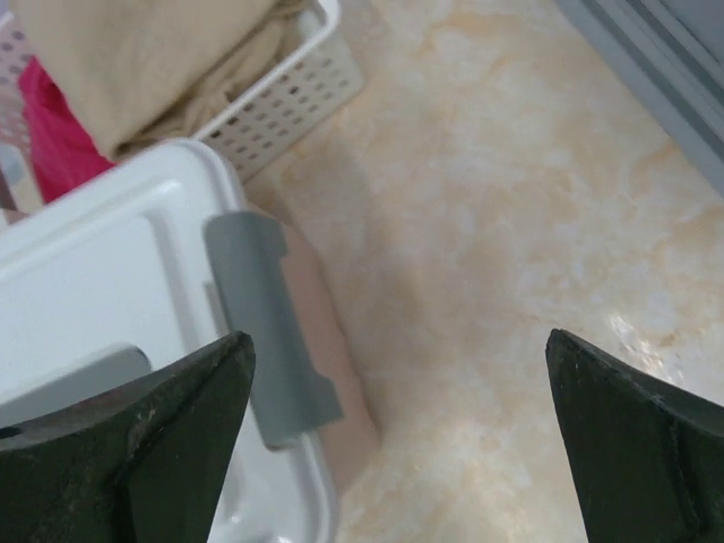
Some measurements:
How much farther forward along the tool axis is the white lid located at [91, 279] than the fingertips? 7.1 cm
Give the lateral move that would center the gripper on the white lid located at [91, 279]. Left 15.4 cm
